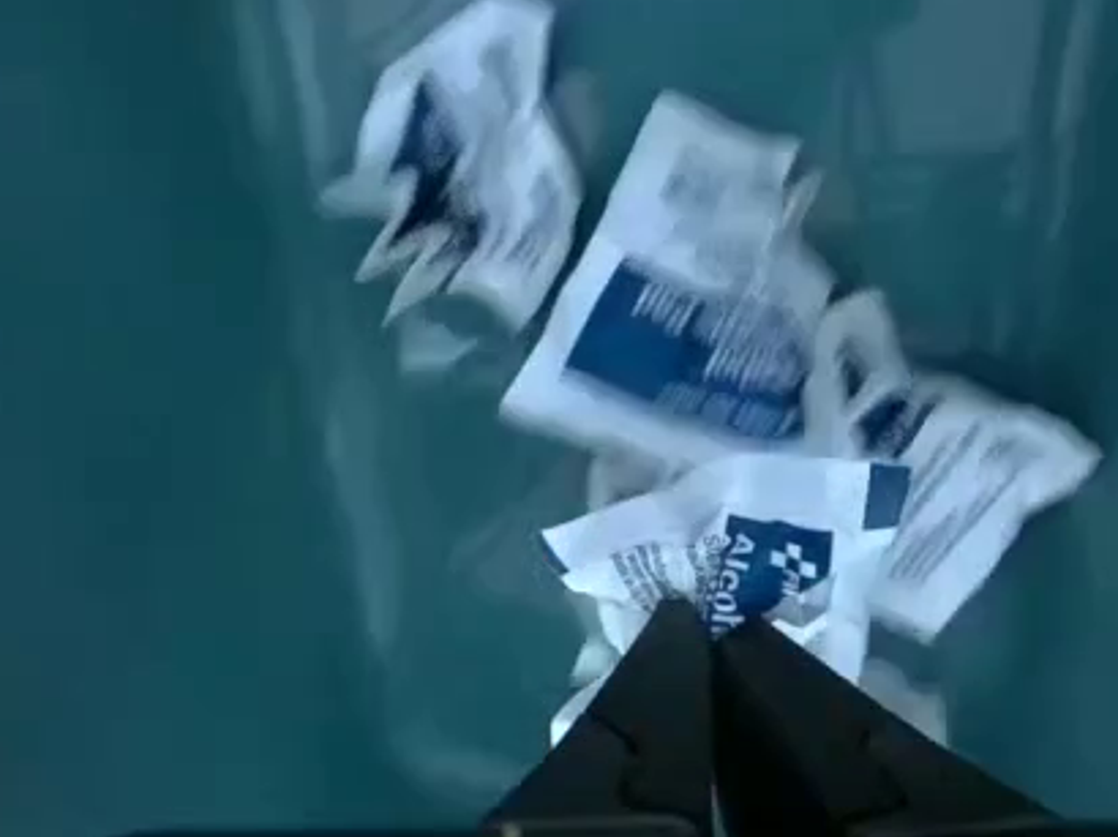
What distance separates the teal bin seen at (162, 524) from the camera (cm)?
11.8 cm.
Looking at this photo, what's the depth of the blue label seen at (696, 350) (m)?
0.127 m.
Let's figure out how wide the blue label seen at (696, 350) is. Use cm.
1.8 cm.
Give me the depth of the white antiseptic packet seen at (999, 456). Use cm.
13.0 cm.
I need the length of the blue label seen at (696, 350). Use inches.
1.2 in.
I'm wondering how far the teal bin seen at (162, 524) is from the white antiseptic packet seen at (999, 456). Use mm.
119 mm.
